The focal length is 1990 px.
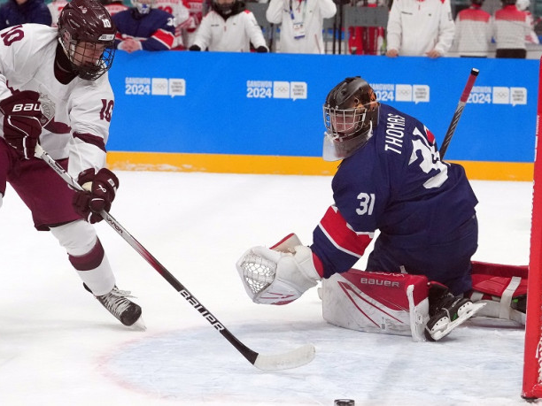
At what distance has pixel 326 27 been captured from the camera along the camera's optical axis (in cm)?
1561

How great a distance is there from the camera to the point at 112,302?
7148mm

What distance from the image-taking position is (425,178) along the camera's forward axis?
267 inches

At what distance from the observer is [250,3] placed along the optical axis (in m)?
15.7

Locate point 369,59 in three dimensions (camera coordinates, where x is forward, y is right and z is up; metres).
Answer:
(14.77, 0.73, 1.06)

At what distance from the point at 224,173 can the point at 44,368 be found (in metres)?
9.16

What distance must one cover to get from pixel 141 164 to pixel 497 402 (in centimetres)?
1003

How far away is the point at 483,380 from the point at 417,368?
0.31m

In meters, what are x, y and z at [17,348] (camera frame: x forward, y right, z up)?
(6.53, -0.83, -0.48)

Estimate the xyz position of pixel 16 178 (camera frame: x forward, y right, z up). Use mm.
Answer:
(6944, -889, 87)

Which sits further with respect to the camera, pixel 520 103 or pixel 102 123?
pixel 520 103

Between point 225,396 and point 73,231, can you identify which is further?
point 73,231

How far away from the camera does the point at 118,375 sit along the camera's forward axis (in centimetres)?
595

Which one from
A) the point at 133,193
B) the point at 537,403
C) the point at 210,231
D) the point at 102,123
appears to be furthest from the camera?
the point at 133,193

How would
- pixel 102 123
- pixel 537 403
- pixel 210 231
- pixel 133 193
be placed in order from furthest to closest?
pixel 133 193
pixel 210 231
pixel 102 123
pixel 537 403

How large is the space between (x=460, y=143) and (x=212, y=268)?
20.2ft

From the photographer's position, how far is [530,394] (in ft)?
18.0

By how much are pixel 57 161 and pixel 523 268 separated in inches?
71.6

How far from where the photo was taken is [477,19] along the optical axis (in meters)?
15.3

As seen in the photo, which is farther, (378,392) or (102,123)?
(102,123)

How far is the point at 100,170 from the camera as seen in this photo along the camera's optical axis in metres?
6.43

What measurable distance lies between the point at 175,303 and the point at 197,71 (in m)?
7.28

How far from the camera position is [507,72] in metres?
14.6
